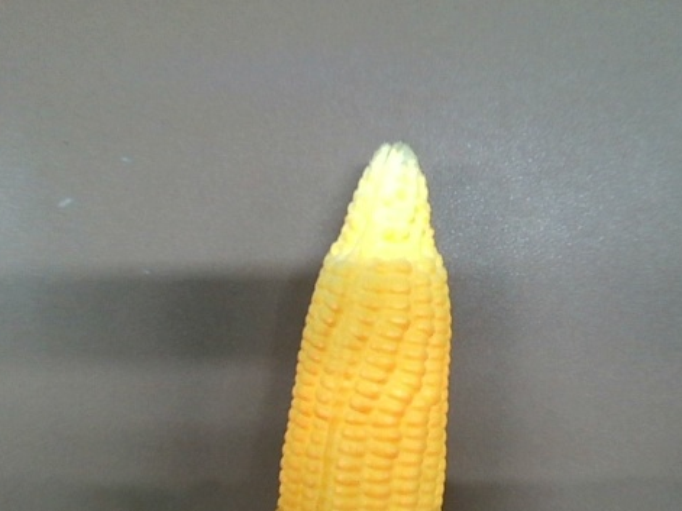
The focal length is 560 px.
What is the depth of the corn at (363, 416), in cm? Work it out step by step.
Actual span ≈ 4.0 cm
Edges: (290, 409), (444, 424)
Span in pixels = √((444 - 290)² + (424 - 409)²) = 155 px
Distance from the camera = focal length × actual span / span in pixels = 560 × 4.0 / 155 = 14.5 cm
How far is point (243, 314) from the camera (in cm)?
17.4
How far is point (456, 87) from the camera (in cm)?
16.3
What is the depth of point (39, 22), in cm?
16.3
